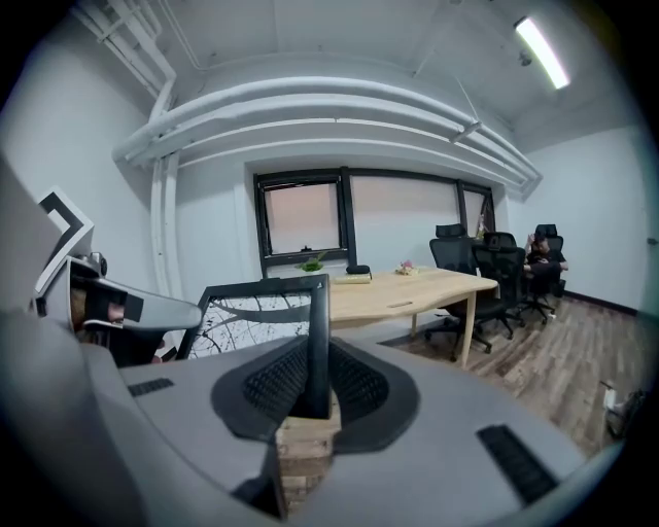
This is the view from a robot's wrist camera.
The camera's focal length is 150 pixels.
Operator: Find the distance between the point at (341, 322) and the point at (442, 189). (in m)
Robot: Best guess: 2.27 m.
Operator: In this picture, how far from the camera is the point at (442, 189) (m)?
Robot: Depth: 1.70 m.
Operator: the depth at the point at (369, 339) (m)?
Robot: Maybe 1.43 m.
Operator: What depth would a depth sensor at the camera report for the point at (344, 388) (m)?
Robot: I'd say 0.08 m.
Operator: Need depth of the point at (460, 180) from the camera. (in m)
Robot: Roughly 1.64 m.
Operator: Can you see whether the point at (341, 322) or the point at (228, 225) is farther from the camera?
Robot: The point at (228, 225) is the more distant one.
